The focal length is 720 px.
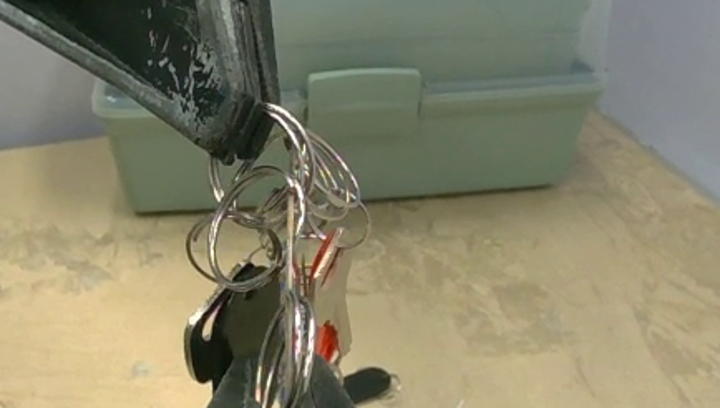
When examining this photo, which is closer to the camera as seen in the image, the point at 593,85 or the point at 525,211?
the point at 593,85

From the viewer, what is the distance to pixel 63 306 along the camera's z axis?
0.53 m

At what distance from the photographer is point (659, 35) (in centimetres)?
77.2

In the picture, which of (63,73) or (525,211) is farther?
(63,73)

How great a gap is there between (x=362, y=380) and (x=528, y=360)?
4.69 inches

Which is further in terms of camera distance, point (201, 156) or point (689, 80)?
point (689, 80)

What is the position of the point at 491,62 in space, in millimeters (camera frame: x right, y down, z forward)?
(104, -114, 594)

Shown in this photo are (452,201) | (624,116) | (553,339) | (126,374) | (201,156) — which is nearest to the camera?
(126,374)

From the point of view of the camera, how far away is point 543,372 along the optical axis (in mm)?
501

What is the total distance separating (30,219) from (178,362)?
0.747 feet

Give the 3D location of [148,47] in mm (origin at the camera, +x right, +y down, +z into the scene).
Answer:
(-40, -30, 134)

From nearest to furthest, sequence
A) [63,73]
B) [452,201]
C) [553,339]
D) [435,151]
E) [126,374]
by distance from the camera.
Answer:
1. [126,374]
2. [553,339]
3. [435,151]
4. [452,201]
5. [63,73]

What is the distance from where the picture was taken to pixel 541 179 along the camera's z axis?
0.68m

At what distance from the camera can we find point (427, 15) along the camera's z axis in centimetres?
56.1

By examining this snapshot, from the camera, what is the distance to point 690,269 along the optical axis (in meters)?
0.60

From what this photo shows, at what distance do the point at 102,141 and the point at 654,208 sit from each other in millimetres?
538

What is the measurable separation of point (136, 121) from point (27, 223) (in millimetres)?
152

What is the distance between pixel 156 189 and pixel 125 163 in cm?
3.7

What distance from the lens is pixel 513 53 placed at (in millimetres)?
595

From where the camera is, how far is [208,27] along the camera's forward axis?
12.5 cm

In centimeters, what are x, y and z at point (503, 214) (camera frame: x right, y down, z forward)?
(12.5, 1.0, 65.4)

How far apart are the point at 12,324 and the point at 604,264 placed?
18.27 inches

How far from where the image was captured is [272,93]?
0.434ft
